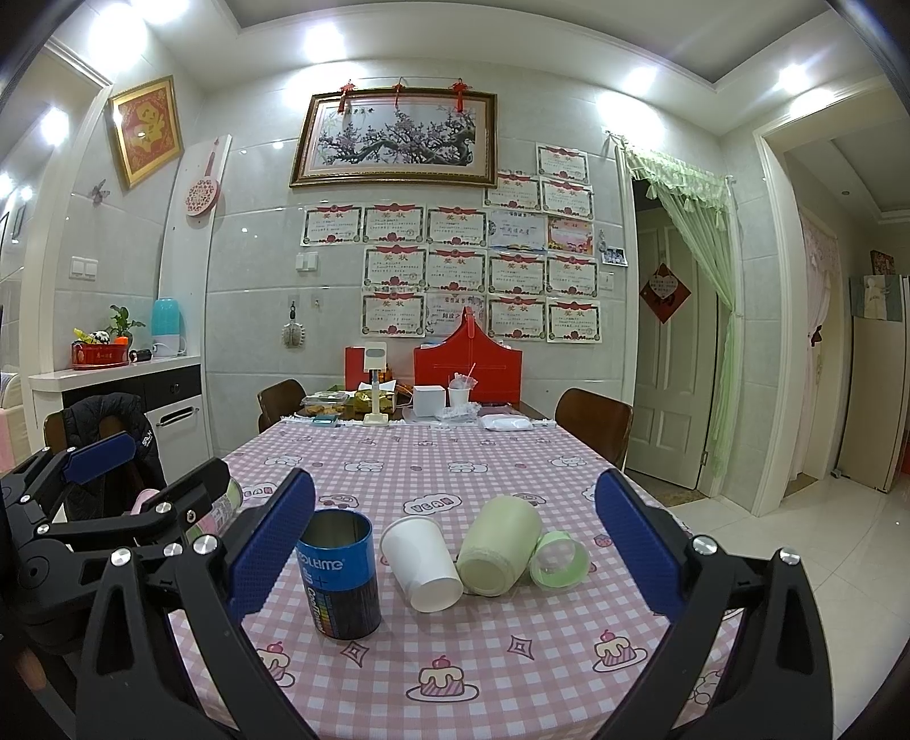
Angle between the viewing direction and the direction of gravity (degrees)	84
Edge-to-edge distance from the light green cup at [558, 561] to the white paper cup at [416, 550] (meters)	0.079
